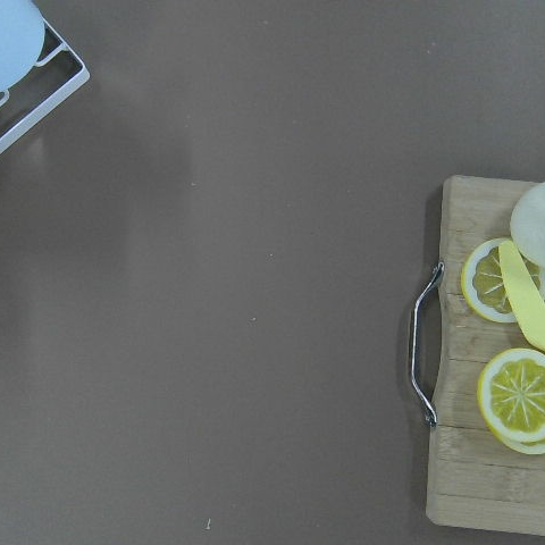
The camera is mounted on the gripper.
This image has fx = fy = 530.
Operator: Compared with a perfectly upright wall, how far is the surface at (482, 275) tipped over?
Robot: Approx. 87 degrees.
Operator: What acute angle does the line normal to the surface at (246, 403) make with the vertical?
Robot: Approx. 0 degrees.
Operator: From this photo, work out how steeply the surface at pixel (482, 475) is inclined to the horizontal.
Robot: Approx. 2 degrees.
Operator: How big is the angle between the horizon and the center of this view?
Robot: Approx. 82 degrees.
